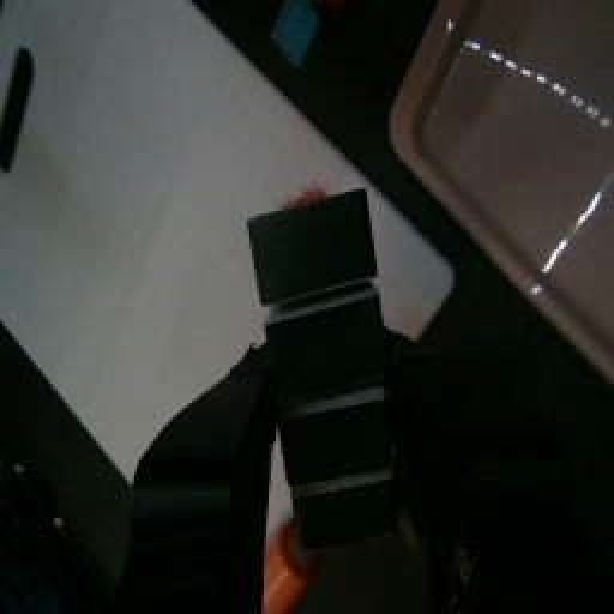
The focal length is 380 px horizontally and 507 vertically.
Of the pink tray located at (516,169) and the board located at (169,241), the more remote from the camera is the board.
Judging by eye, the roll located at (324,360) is 11 cm from the camera.
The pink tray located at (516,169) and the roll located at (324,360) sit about 16 cm from each other.
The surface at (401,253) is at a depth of 23 cm.
